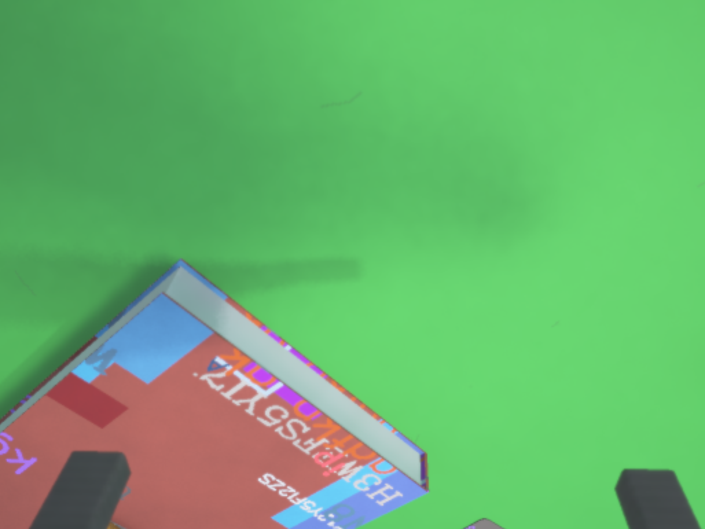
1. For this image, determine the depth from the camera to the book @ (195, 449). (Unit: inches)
approximately 8.6 inches
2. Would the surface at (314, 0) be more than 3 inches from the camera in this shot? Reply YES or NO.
YES
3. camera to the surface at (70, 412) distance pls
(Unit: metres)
approximately 0.212 metres
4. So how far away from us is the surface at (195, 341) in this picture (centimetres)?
approximately 18.9 centimetres
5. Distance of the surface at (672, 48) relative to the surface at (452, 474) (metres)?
approximately 0.183 metres
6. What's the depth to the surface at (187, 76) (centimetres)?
approximately 16.3 centimetres
